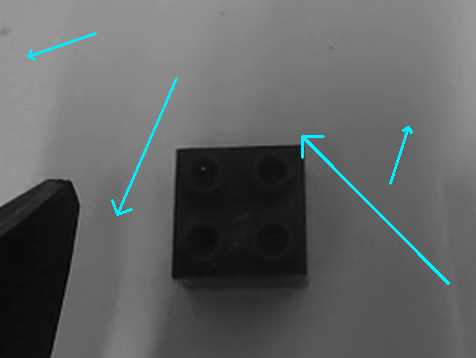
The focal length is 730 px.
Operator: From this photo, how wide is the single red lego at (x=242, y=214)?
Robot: Around 3.0 cm
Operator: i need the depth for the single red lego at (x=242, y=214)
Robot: Around 16.7 cm
